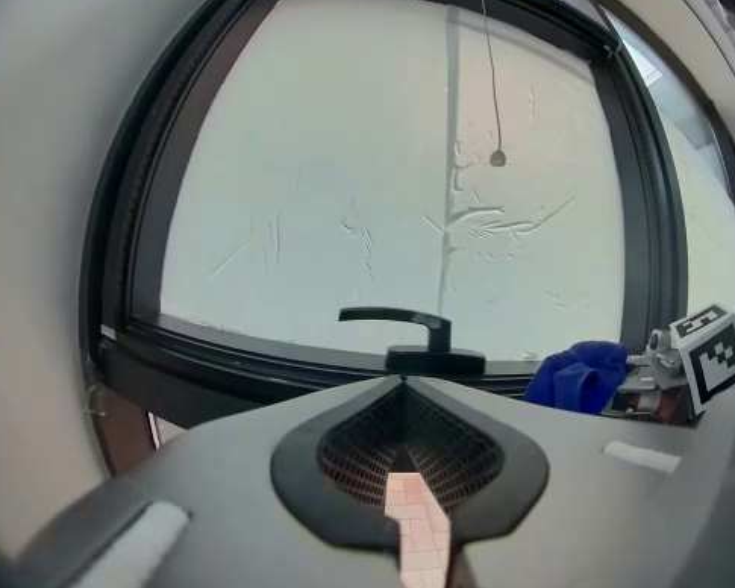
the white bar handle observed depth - White bar handle not visible.
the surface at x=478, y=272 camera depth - 28.6 centimeters.
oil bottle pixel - No oil bottle in this image.
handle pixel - x=438, y=335
